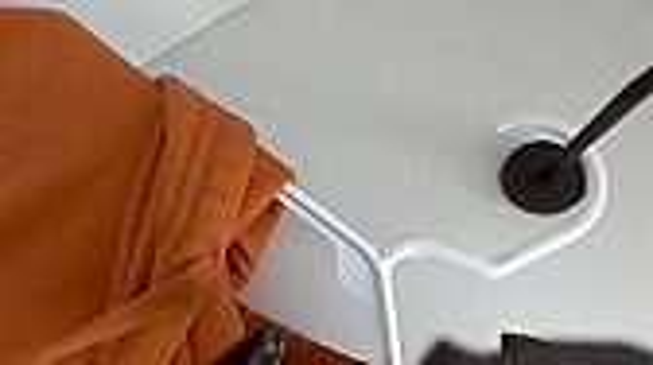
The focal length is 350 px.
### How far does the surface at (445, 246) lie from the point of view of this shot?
23.0 centimeters.

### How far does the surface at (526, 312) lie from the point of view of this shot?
21.2 centimeters.

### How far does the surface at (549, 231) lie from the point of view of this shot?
22.3 centimeters.

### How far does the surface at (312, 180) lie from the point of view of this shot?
25.7 centimeters.

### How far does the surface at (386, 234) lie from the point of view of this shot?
23.8 centimeters.

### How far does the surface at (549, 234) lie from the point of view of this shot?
22.0 centimeters.

